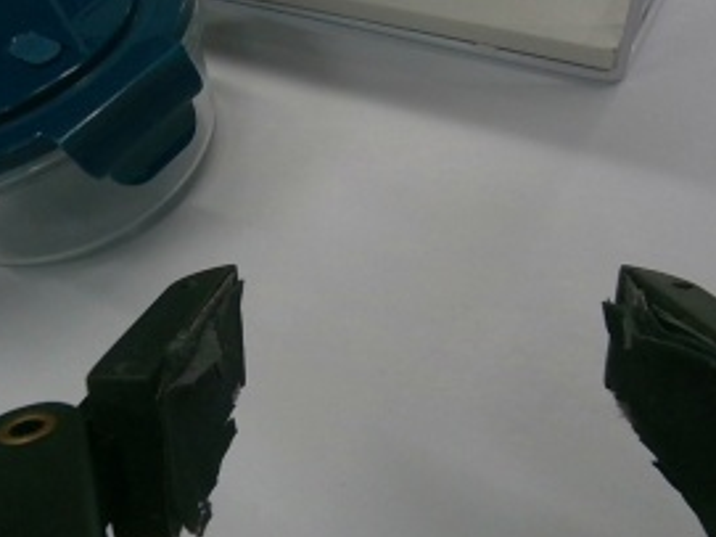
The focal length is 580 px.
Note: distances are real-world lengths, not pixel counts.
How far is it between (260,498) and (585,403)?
100 mm

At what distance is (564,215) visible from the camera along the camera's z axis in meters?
0.206

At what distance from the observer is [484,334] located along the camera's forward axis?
185mm

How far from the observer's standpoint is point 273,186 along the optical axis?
0.237 metres

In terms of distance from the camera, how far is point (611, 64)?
232mm

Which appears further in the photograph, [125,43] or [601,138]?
[601,138]

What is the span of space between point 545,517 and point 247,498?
0.085 m

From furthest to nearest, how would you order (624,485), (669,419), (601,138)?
1. (601,138)
2. (624,485)
3. (669,419)

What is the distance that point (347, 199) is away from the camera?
0.226 m

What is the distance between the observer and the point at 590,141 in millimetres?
223

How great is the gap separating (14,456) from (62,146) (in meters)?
0.131

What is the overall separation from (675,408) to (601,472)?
89 mm

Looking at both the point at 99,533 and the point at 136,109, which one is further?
the point at 136,109

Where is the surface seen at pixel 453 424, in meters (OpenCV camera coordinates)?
(0.029, 0.047, 0.172)

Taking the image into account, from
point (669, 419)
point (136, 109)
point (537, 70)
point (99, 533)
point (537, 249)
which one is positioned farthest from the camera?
point (537, 70)

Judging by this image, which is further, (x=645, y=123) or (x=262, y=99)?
(x=262, y=99)

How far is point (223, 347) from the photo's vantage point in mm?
89

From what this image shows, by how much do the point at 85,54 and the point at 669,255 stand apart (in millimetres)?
203

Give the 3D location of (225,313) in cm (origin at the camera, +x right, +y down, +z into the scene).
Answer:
(-2.1, 0.7, 9.2)

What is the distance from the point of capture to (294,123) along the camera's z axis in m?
0.256

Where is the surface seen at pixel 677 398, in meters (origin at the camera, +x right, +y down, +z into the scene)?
(0.045, 0.018, 0.078)

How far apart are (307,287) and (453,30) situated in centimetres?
13.8

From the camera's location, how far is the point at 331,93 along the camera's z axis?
0.863ft
